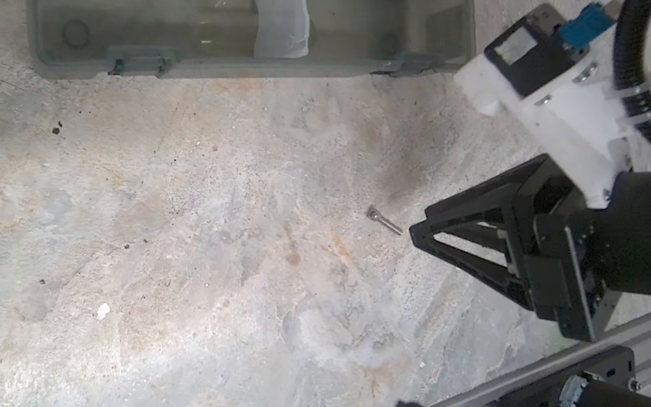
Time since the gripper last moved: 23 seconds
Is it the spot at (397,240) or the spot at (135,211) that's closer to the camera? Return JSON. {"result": "spot at (135,211)"}
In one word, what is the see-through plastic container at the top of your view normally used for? Storage
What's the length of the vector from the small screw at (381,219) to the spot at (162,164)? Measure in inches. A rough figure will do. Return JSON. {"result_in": 7}
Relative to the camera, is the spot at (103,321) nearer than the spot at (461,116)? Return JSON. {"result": true}
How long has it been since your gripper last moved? 23 seconds
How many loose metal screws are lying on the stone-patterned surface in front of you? There is one loose screw on the surface.
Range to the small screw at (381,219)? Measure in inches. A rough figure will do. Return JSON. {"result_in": 15}
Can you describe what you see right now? I see a mottled, stone-patterned surface with a small metal screw lying near the tips of my black gripper. A translucent plastic container with something white in it sits at the top of the view, and a few small dark specks are scattered on the left.
